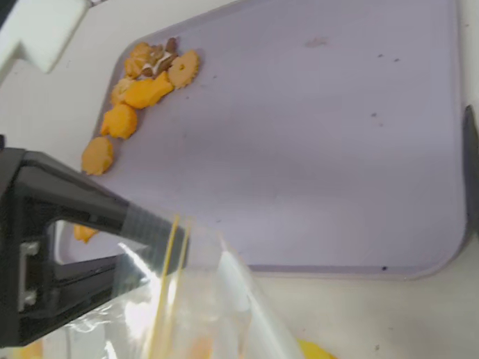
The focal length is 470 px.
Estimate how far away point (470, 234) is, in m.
0.261
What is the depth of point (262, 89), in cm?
39.9
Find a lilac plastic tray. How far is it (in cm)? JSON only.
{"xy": [304, 147], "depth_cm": 34.9}
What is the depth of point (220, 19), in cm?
47.8
